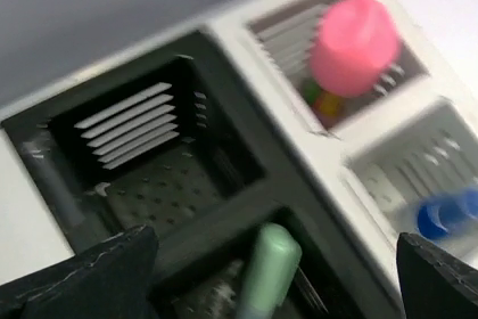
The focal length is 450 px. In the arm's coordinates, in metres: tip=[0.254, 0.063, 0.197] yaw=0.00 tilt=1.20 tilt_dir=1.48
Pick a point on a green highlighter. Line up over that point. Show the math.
Green highlighter: pixel (277, 252)
Going straight down, the gripper lands at: (227, 288)
Offset right in the picture ≈ 0.014 m
Offset up in the picture ≈ 0.008 m
Picture right, in the arm's axes = (cos(yaw), sin(yaw)) = (cos(0.00), sin(0.00)) = (1.000, 0.000)
Picture up, in the arm's axes = (-sin(yaw), cos(yaw)) = (0.000, 1.000)
Move = offset right × picture right + offset up × picture up = 0.014 × (1.000, 0.000) + 0.008 × (0.000, 1.000) = (0.014, 0.008) m
New position = tip + move = (0.254, 0.063) + (0.014, 0.008) = (0.268, 0.071) m
Distance to move = √(0.014² + 0.008²) = 0.016 m
Lined up to begin with (within 0.02 m)? 0.016 < 0.02, so yes
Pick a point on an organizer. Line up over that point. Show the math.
Organizer: pixel (163, 144)
Going straight down, the gripper lands at: (227, 288)
Offset right in the picture ≈ -0.050 m
Offset up in the picture ≈ 0.091 m
Picture right, in the arm's axes = (cos(yaw), sin(yaw)) = (cos(0.00), sin(0.00)) = (1.000, 0.000)
Picture up, in the arm's axes = (-sin(yaw), cos(yaw)) = (0.000, 1.000)
Move = offset right × picture right + offset up × picture up = -0.050 × (1.000, 0.000) + 0.091 × (0.000, 1.000) = (-0.050, 0.091) m
New position = tip + move = (0.254, 0.063) + (-0.050, 0.091) = (0.204, 0.154) m
Distance to move = √((-0.050)² + 0.091²) = 0.104 m
Lined up to begin with (within 0.02 m)? 0.104 ≥ 0.02, so no
